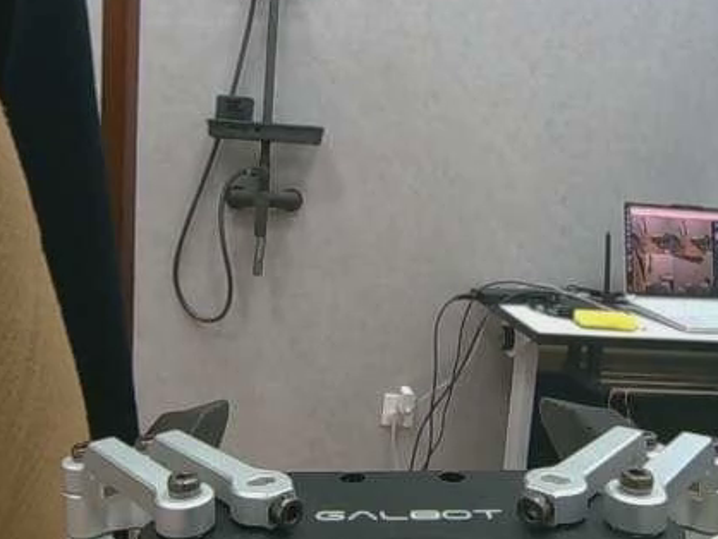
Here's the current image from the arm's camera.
Length of the straight line joining the surface at x=246, y=381 and the surface at x=47, y=357 (metres)? Answer in JSON.

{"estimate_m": 1.51}

how far away is the surface at x=47, y=357 from the camera in this shot
[metres] Answer in JSON.

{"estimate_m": 0.35}

Depth of the surface at x=299, y=112 from the viewer (metres)? Answer in JSON.

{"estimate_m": 1.75}

Tell me how far into the scene the surface at x=320, y=234 sits, measured from the camera. [metres] Answer in JSON.

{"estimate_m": 1.79}

How far away does the surface at x=246, y=381 sit from the point where this was shot (metres)? Answer in JSON.

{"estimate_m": 1.83}

Find the depth of the surface at x=292, y=19. [metres] Answer in JSON.

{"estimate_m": 1.71}

